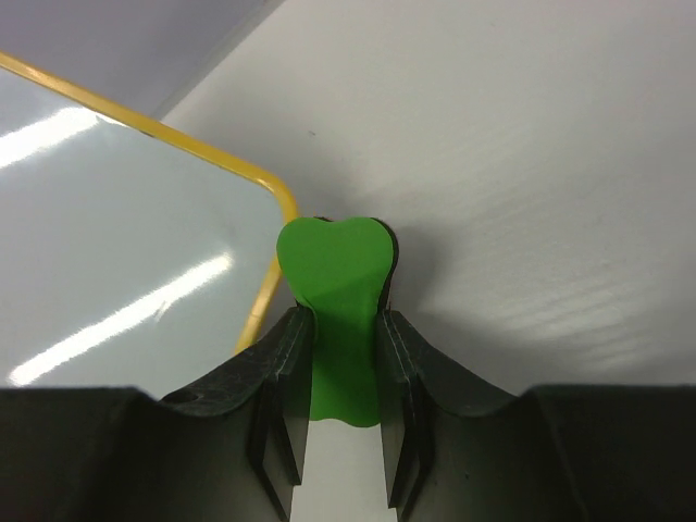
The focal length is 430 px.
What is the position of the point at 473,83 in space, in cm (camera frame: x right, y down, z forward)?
(4.8, -6.6, 15.9)

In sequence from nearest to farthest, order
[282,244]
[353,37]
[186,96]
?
1. [282,244]
2. [353,37]
3. [186,96]

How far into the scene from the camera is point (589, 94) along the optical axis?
13.4 centimetres

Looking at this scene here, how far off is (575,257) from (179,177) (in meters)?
0.141

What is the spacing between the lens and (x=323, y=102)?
0.206 meters

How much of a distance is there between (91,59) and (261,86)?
0.165 meters

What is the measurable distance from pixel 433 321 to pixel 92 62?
31.8 cm

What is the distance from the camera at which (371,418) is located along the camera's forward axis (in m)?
0.145

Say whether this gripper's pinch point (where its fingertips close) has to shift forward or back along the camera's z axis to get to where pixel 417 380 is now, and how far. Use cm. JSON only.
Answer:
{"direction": "back", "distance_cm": 6.7}

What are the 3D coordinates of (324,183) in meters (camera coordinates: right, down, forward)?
(-0.010, -0.035, 0.198)

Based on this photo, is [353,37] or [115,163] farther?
[353,37]

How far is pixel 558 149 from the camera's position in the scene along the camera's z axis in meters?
0.137

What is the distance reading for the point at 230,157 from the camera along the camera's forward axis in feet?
0.523

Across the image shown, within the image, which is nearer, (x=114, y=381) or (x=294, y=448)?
(x=294, y=448)

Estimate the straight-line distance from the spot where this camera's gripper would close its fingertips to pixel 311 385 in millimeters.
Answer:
26

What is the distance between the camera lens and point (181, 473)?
0.042 m

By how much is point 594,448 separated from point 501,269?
0.117 metres

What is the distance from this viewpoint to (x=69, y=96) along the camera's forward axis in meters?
0.160

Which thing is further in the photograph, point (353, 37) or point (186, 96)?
point (186, 96)

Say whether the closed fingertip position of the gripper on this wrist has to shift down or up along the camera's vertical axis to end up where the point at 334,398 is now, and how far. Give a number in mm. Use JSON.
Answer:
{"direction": "down", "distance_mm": 28}

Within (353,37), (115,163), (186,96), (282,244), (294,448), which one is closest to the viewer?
(294,448)

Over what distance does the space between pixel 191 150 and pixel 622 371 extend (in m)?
0.157

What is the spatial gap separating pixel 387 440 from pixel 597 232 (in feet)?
0.284

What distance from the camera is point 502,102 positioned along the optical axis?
0.151 m

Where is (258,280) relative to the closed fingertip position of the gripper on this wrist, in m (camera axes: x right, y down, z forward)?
(-0.031, -0.011, 0.015)

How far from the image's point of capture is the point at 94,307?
176 millimetres

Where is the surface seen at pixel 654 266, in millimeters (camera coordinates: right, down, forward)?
(85, 2, 117)
